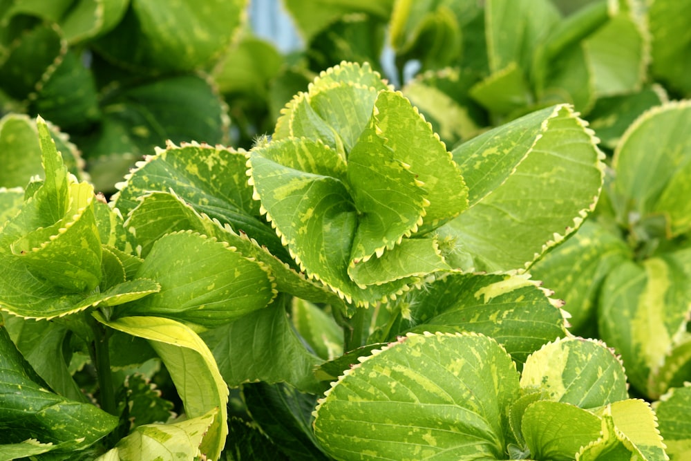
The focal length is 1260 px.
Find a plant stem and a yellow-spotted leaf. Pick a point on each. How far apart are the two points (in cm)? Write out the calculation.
Plant stem: pixel (103, 365), depth ≈ 57.7 cm
Yellow-spotted leaf: pixel (524, 189), depth ≈ 62.7 cm
Difference in the image plane ≈ 21.6 cm
Depth difference = 62.7 − 57.7 = 5.0 cm
Total distance = √(difference in the image plane² + depth difference²) = √(21.6² + 5.0²) = 22.2 cm
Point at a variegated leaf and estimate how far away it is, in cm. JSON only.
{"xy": [483, 311], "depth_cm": 58.0}
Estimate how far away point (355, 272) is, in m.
0.547
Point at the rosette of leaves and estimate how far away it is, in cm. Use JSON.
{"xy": [414, 187], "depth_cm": 53.8}
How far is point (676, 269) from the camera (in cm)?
80.5
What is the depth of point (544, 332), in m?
0.574
